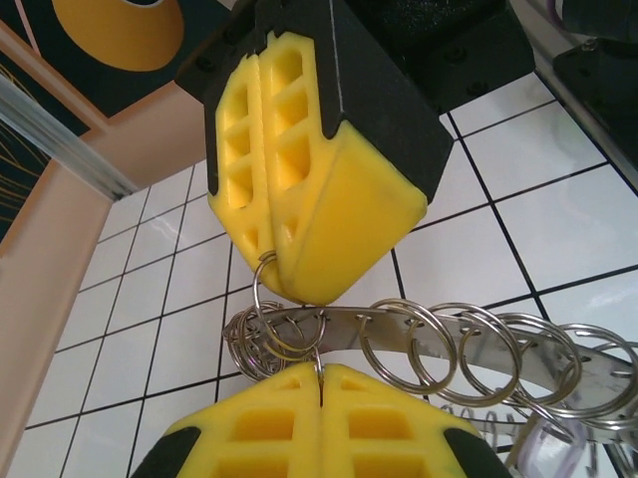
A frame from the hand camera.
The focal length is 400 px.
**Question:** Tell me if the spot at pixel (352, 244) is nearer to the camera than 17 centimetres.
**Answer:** Yes.

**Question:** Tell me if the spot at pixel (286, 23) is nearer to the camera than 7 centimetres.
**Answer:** No.

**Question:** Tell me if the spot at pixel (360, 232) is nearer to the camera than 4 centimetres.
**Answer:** No.

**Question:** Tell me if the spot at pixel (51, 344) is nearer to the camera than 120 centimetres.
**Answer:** Yes.

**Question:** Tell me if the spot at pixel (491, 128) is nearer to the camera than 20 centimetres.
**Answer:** No.

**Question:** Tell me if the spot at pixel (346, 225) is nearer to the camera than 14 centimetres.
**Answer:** Yes.

